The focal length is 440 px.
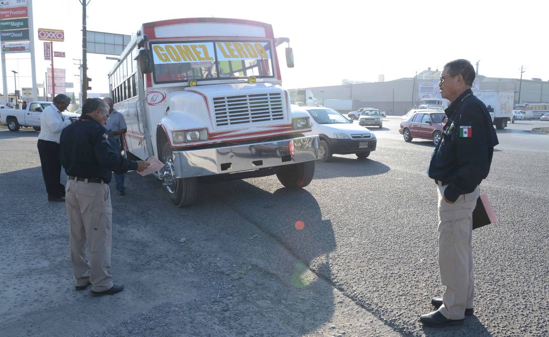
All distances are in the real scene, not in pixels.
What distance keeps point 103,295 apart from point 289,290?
1.73 metres

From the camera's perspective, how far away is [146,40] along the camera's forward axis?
7.44 m

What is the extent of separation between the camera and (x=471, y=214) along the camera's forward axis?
337cm

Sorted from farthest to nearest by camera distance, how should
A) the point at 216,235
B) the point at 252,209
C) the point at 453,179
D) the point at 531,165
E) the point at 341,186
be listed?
1. the point at 531,165
2. the point at 341,186
3. the point at 252,209
4. the point at 216,235
5. the point at 453,179

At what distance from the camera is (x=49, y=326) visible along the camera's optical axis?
3.50 metres

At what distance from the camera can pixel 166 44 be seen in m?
7.61

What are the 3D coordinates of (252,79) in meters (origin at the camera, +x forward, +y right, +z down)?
(8.00, -0.39, -1.61)

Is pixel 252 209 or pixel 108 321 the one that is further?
pixel 252 209

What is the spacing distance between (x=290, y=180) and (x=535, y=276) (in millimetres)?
4765

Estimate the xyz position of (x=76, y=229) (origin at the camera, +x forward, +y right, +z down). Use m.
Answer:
(4.20, -1.88, 0.58)

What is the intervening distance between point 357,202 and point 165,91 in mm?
3805

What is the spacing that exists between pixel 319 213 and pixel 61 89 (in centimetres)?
7861

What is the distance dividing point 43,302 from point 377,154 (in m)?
12.3

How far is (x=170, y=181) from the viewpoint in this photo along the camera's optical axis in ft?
24.0

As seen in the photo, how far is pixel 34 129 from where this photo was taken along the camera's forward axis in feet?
93.4

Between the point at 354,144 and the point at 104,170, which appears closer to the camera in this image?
the point at 104,170

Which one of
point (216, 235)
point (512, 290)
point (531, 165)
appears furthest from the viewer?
point (531, 165)

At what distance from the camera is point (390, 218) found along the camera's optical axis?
645 cm

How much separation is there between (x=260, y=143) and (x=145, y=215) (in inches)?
84.5

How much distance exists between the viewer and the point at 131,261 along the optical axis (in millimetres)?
4934

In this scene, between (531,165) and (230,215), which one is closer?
(230,215)

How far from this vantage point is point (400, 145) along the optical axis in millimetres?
18844

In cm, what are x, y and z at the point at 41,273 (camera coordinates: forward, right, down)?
(461, -244, 110)
